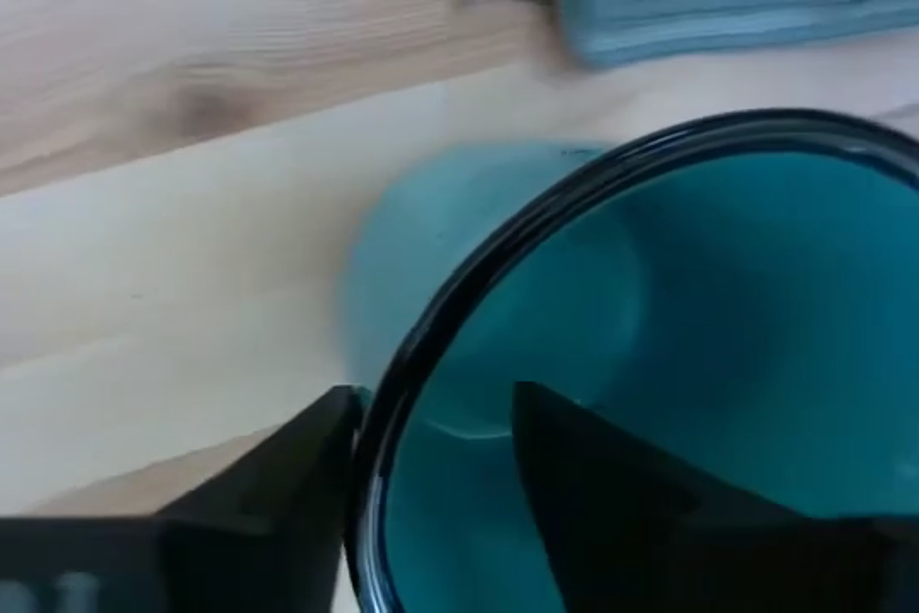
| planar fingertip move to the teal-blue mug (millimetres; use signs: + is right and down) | [+71, -13] |
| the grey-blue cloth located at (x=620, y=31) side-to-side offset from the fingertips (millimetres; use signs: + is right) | +55 |
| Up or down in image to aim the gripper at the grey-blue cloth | up |
